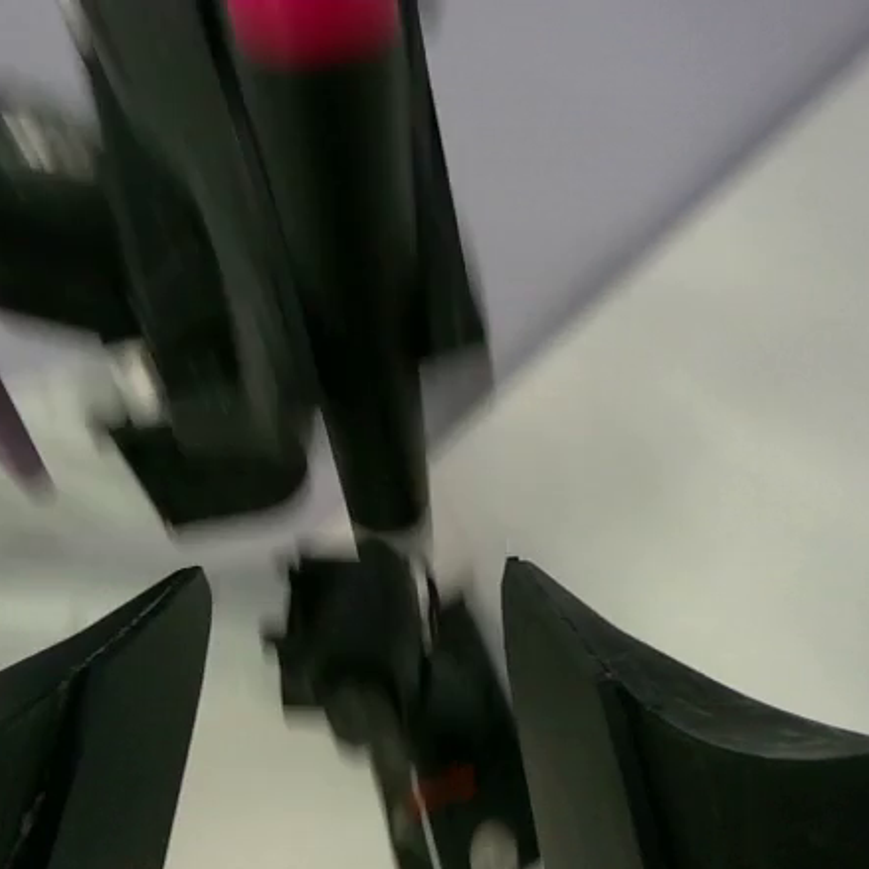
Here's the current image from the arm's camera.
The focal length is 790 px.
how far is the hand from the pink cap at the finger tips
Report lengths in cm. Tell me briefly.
The pink cap sits 9.8 cm from the gripper's fingertips.

